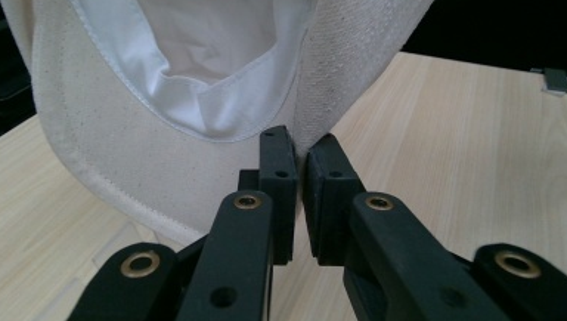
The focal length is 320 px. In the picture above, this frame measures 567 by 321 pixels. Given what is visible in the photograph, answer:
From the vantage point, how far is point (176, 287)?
6.2 centimetres

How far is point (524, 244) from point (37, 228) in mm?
386

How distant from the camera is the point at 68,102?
0.187 m

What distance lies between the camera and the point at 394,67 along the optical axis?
16.12 inches

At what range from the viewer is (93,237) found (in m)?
0.257

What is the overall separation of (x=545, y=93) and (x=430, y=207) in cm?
22.4

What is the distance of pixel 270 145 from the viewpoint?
0.344 ft

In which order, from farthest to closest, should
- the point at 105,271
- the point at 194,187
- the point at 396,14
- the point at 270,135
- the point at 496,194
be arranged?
the point at 496,194 > the point at 194,187 > the point at 270,135 > the point at 396,14 > the point at 105,271

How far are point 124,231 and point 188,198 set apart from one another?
11.2 cm

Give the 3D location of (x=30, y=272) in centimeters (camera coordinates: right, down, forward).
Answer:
(-19.4, 8.6, 23.8)

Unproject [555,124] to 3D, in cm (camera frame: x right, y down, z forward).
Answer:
(27.0, -3.5, 32.3)

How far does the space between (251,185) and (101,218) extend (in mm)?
233

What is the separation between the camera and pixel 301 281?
0.746ft

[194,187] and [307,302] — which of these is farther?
[307,302]

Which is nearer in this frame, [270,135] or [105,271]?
[105,271]

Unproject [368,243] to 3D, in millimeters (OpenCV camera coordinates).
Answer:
(18, 18, 69)

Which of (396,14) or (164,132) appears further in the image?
(164,132)

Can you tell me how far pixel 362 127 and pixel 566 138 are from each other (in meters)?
0.189

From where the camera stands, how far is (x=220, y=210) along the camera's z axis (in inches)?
2.89

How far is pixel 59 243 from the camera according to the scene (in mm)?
255

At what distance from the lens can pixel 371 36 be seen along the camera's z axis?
8.7 centimetres

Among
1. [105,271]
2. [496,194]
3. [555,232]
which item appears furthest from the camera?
[496,194]

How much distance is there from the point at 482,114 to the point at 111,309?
379mm
